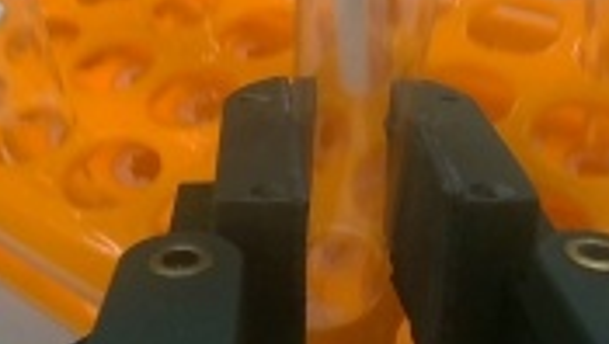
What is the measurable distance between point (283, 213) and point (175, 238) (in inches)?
0.44

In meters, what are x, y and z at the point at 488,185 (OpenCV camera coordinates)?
(0.019, 0.001, 0.079)

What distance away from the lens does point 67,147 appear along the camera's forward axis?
139mm

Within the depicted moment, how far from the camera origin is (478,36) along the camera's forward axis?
0.497ft

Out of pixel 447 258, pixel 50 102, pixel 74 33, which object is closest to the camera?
pixel 447 258

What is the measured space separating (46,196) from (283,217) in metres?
0.07

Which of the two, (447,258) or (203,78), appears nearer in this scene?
(447,258)

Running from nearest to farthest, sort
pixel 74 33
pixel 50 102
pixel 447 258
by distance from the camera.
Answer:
pixel 447 258 → pixel 50 102 → pixel 74 33

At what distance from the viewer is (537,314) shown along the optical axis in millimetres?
73

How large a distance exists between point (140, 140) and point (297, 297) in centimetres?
6.8

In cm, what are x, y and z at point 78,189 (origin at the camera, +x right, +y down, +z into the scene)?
(-4.0, 0.3, 13.3)

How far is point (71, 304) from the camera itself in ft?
0.48

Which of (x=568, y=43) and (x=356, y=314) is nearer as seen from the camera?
(x=356, y=314)

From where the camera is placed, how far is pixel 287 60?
0.15 metres

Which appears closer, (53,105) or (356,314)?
(356,314)

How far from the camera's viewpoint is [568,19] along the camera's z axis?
14.8 centimetres

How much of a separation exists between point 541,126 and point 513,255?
0.187ft

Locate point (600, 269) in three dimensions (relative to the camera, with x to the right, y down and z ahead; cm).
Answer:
(2.8, 0.9, 7.3)

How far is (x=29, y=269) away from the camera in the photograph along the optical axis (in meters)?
0.15

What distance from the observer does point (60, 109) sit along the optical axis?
13.8cm

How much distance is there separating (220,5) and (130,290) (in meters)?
0.11

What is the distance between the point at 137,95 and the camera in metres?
0.15

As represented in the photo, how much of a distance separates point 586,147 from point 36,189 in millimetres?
95
